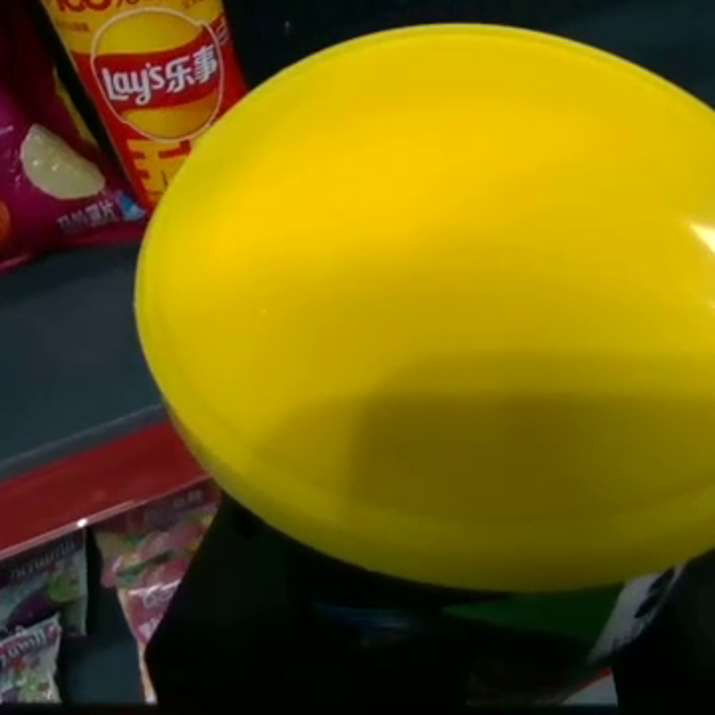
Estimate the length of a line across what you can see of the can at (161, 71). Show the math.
Actual size ~ 6.2 cm
Opposite edges: (94, 105), (229, 38)
Size in pixels = sqrt((229 - 94)**2 + (105 - 38)**2) = 151 px
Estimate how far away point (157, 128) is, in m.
0.257
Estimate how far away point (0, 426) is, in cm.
34.7
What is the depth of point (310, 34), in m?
0.533
